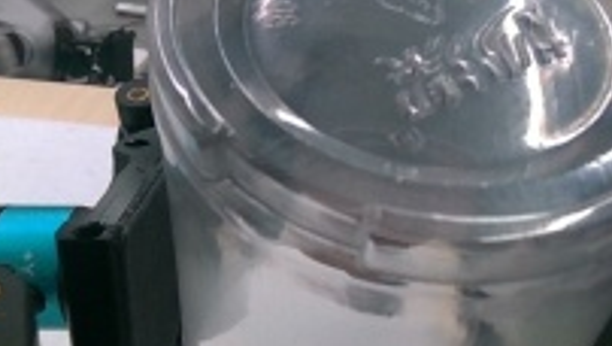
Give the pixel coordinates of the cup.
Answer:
(425, 180)

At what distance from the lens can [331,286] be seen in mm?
68

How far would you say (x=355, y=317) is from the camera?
0.232 ft

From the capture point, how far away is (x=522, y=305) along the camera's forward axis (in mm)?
69

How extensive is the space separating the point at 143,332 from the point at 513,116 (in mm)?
54

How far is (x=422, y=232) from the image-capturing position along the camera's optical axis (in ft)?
0.203

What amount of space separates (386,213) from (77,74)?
1992 mm

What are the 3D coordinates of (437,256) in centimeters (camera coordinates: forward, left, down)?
(6.3, -1.3, 0.8)

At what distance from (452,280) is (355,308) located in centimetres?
1.1

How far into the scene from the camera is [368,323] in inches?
2.80

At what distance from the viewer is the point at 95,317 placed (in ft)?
0.262

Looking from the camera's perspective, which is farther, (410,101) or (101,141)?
(101,141)

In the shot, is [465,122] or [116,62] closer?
[465,122]

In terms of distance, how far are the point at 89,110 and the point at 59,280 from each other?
50.4 cm

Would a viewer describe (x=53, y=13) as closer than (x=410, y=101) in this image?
No

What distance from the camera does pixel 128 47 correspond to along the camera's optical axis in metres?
1.897

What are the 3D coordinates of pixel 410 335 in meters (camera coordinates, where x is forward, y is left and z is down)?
(0.072, -0.011, 0.018)

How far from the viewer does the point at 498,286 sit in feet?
0.218
